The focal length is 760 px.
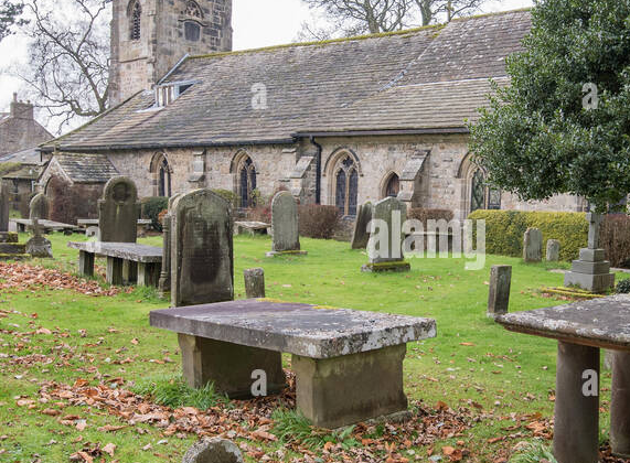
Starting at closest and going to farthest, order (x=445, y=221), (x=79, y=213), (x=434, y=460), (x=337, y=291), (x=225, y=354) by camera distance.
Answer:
(x=434, y=460)
(x=225, y=354)
(x=337, y=291)
(x=445, y=221)
(x=79, y=213)

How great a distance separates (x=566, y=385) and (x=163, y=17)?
39105mm

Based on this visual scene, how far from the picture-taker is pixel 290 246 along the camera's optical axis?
19.5 meters

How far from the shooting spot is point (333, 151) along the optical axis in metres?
27.5

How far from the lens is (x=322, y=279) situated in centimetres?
1537

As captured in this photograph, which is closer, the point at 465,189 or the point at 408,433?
the point at 408,433

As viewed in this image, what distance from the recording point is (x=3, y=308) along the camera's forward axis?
11.6 m

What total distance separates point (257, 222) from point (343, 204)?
3.16 m

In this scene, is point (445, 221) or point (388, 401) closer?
point (388, 401)

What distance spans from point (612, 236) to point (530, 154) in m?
10.4

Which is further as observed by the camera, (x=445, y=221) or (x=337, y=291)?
(x=445, y=221)

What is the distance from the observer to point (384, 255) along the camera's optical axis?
16339mm

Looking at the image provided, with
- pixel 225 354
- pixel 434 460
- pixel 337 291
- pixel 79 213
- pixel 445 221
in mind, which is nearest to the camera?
pixel 434 460

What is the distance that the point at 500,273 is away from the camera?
10.8 metres

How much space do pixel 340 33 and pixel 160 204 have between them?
1791cm

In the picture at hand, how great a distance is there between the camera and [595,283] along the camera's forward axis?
13040mm

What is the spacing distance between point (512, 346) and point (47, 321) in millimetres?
6219

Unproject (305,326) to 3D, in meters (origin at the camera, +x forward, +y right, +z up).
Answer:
(6.33, -0.07, -0.80)

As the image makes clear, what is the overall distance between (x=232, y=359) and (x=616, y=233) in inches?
554

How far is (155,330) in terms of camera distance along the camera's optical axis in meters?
10.4

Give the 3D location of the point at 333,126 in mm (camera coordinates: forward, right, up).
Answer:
(27232, 742, 3646)

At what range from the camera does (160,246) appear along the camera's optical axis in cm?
1647

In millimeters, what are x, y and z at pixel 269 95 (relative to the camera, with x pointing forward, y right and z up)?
(32018, -1701, 5457)
